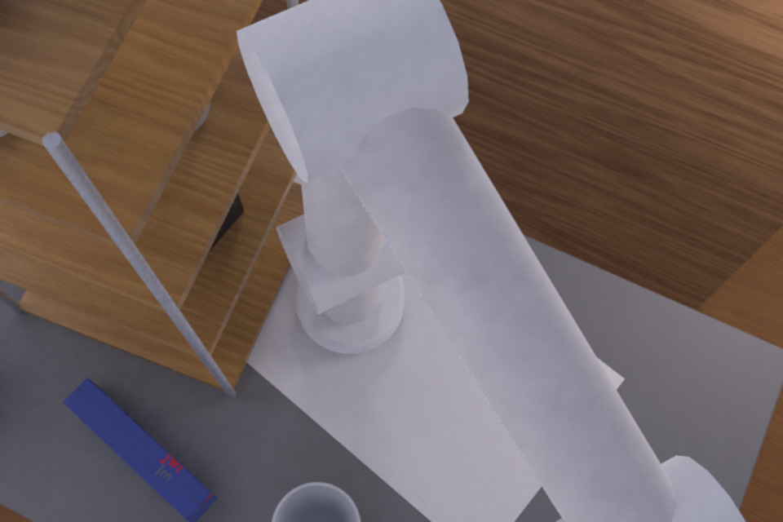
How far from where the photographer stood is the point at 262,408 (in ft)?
3.49

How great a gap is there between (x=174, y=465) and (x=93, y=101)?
463mm

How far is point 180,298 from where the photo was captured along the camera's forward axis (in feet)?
2.56

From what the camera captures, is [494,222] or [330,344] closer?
[494,222]

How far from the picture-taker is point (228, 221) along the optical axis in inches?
37.31

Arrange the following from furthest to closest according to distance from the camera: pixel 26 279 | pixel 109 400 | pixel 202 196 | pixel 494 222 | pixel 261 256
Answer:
pixel 261 256
pixel 109 400
pixel 26 279
pixel 202 196
pixel 494 222

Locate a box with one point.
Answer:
[140, 450]

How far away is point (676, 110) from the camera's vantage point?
1.34 metres

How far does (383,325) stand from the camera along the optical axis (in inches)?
41.75

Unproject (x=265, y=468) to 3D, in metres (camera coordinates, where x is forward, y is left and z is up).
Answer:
(1.040, 0.138, -0.228)

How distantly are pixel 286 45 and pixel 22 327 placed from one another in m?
0.72

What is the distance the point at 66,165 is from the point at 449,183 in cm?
20.9

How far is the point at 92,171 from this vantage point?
2.136ft

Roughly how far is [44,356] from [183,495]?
0.24m

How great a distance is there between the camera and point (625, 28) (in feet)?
4.05

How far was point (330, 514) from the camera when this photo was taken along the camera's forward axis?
3.345 ft

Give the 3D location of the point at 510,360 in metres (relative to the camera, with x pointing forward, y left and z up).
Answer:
(0.559, -0.071, -0.058)

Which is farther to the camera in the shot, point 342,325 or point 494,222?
point 342,325
